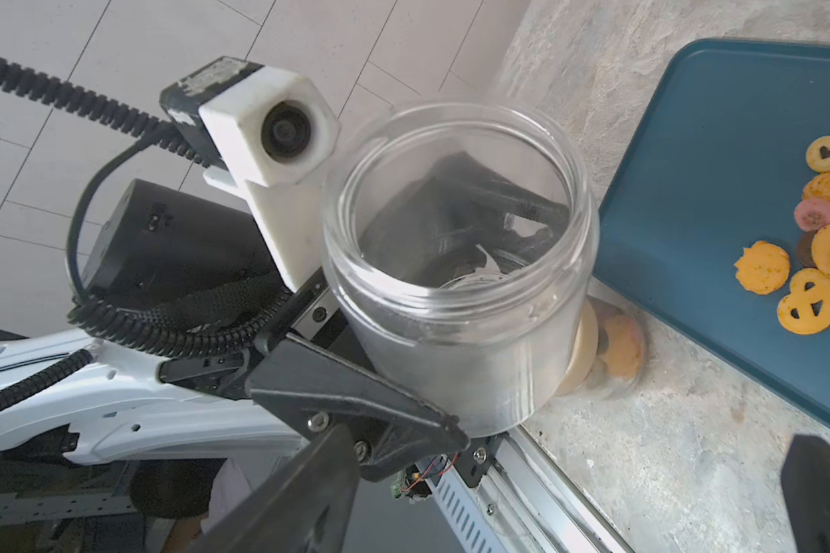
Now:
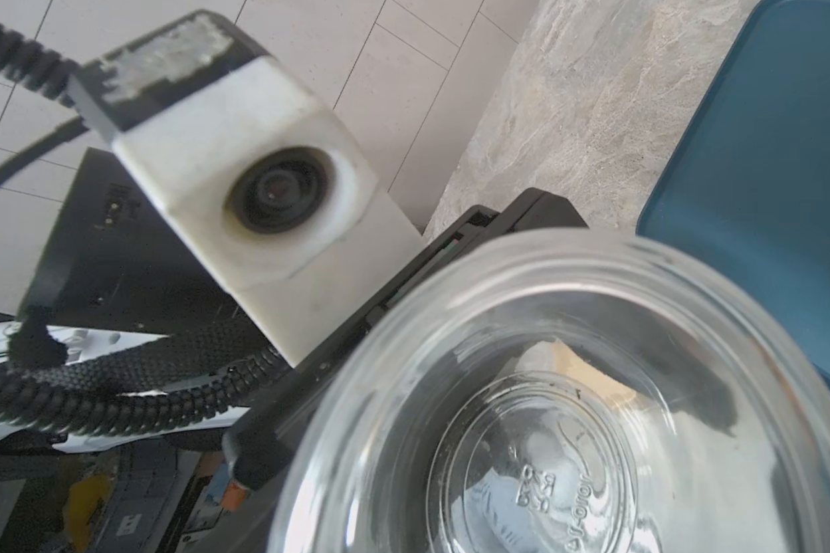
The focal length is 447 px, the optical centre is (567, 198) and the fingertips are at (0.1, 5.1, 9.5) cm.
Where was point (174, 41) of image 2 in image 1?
[215, 69]
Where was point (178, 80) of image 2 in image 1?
[223, 82]
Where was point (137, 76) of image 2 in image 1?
[200, 84]
